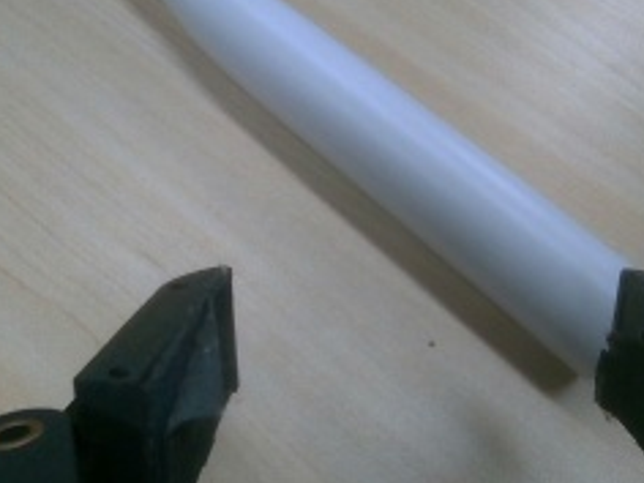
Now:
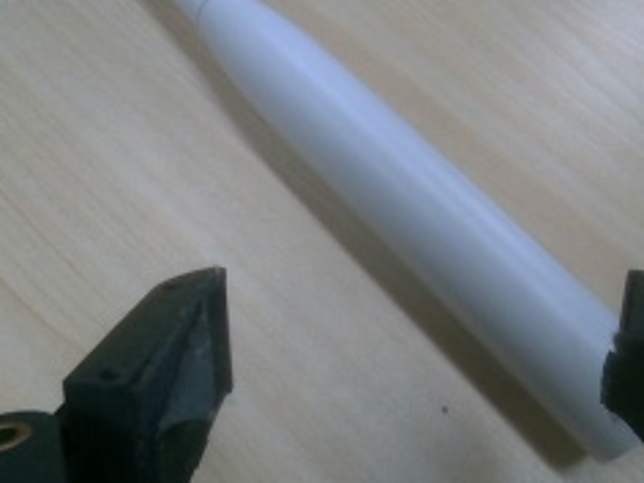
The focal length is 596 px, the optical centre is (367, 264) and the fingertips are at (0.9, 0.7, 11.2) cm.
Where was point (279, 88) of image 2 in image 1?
[243, 43]
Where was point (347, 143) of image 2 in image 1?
[315, 89]
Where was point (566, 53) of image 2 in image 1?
[527, 3]
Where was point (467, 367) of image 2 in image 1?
[451, 301]
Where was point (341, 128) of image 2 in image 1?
[307, 75]
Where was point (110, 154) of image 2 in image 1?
[80, 122]
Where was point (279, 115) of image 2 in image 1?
[246, 70]
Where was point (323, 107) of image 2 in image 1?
[288, 57]
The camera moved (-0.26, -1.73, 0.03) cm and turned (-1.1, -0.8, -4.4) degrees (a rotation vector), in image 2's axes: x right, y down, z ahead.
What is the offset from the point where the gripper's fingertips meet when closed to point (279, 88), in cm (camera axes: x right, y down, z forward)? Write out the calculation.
Same point in image 1: (243, 43)
Lens distortion: small
Without the rotation = (243, 43) rotated by (1.1, 0.8, 4.4) degrees = (269, 22)
Shift in y = 22 - 88 = -66 px
Pixels from centre = 22 - 264 = -242 px
Depth = (focal length × move down - pixels from centre × move ahead) / shift = (596 × (-1.73) - (-242) × 0.03) / (-66) = (-1031.08 - (-7.26)) / (-66) = -1023.82 / (-66) = 15.5 cm
Right of the camera = (x - centre x) × depth / focal length = (279 - 367) × 15.5 / 596 = -2.3 cm
Down from the camera = (y - centre y) × depth / focal length = (88 - 264) × 15.5 / 596 = -4.6 cm
From the fingertips = (right, down, depth) - fingertips = (-2.3, -4.6, 15.5) - (0.9, 0.7, 11.2) = (-3.2, -5.3, 4.3) cm
Between the fingers? no
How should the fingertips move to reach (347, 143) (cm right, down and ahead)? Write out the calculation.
Same point in image 1: (315, 89)
Lens distortion: small
Without the rotation = (315, 89) rotated by (1.1, 0.8, 4.4) degrees = (337, 74)
Shift in y = 74 - 143 = -69 px
Pixels from centre = 74 - 264 = -190 px
Depth = (focal length × move down - pixels from centre × move ahead) / shift = (596 × (-1.73) - (-190) × 0.03) / (-69) = (-1031.08 - (-5.7)) / (-69) = -1025.38 / (-69) = 14.9 cm
Right of the camera = (x - centre x) × depth / focal length = (347 - 367) × 14.9 / 596 = -0.5 cm
Down from the camera = (y - centre y) × depth / focal length = (143 - 264) × 14.9 / 596 = -3.0 cm
From the fingertips = (right, down, depth) - fingertips = (-0.5, -3.0, 14.9) - (0.9, 0.7, 11.2) = (-1.4, -3.7, 3.7) cm
Between the fingers? no
